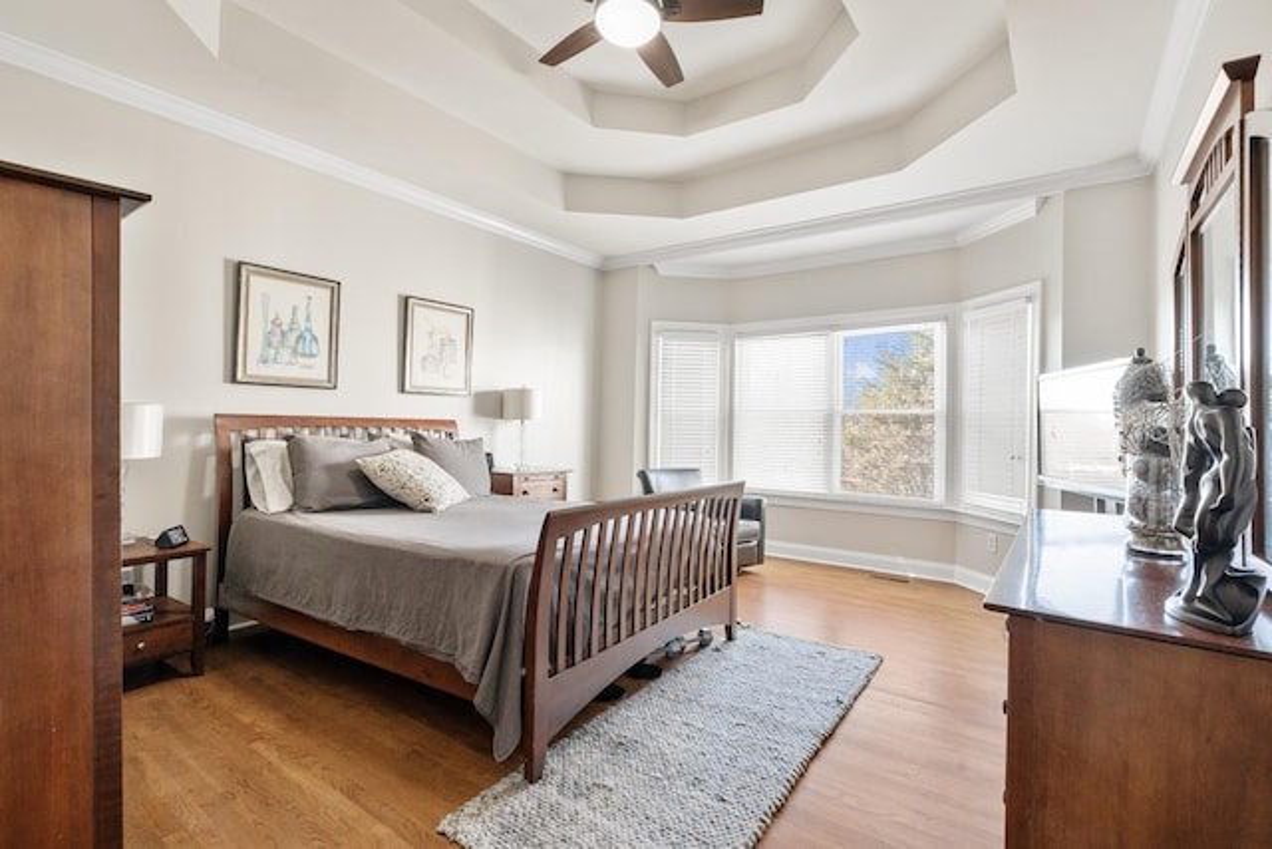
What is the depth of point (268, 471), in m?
3.19
